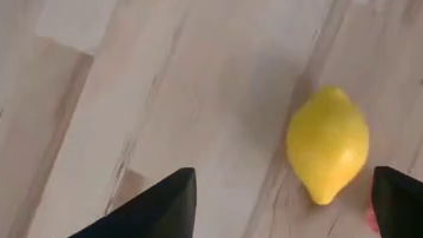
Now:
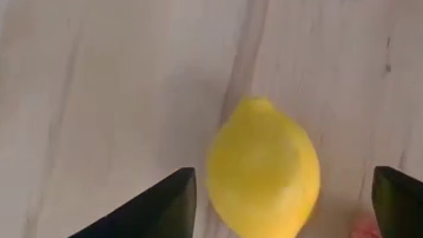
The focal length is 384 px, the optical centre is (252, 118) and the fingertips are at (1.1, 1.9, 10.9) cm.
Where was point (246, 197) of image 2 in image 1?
[313, 154]
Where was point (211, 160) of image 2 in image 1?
[293, 123]
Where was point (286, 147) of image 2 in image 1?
[349, 127]
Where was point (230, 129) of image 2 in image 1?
[312, 105]
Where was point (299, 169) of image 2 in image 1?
[353, 144]
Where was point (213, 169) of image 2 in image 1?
[294, 129]
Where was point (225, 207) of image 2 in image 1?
[296, 158]
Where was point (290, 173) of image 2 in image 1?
[347, 145]
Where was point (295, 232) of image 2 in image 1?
[340, 187]
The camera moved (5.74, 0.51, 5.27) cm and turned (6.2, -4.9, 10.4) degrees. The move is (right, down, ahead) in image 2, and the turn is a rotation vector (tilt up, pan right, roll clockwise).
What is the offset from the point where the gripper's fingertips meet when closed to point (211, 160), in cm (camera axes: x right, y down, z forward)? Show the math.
Same point in image 1: (293, 123)
Lens distortion: small
Without the rotation = (293, 123) rotated by (-6.2, 4.9, -10.4) degrees = (331, 154)
Parallax in x = 331 - 211 = 120 px
Pixels from centre = 331 - 252 = 79 px
Depth = (focal length * move right - pixels from centre * move ahead) / parallax = (384 * 5.74 - 79 * 5.27) / 120 = (2204.16 - 416.33) / 120 = 1787.83 / 120 = 14.9 cm
Right of the camera = (x - centre x) * depth / focal length = (211 - 252) * 14.9 / 384 = -1.6 cm
Down from the camera = (y - centre y) * depth / focal length = (160 - 118) * 14.9 / 384 = 1.6 cm
Offset = (right, down, depth) - fingertips = (-1.6, 1.6, 14.9) - (1.1, 1.9, 10.9) = (-2.7, -0.3, 4.0) cm
If I closed now, would that point be between the fingertips? no
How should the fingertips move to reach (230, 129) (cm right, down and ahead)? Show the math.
Same point in image 1: (312, 105)
Lens distortion: small
Without the rotation = (312, 105) rotated by (-6.2, 4.9, -10.4) degrees = (346, 133)
Parallax in x = 346 - 230 = 116 px
Pixels from centre = 346 - 252 = 94 px
Depth = (focal length * move right - pixels from centre * move ahead) / parallax = (384 * 5.74 - 94 * 5.27) / 116 = (2204.16 - 495.38) / 116 = 1708.78 / 116 = 14.7 cm
Right of the camera = (x - centre x) * depth / focal length = (230 - 252) * 14.7 / 384 = -0.8 cm
Down from the camera = (y - centre y) * depth / focal length = (129 - 118) * 14.7 / 384 = 0.4 cm
Offset = (right, down, depth) - fingertips = (-0.8, 0.4, 14.7) - (1.1, 1.9, 10.9) = (-1.9, -1.5, 3.8) cm
If I closed now, would that point be between the fingertips? no
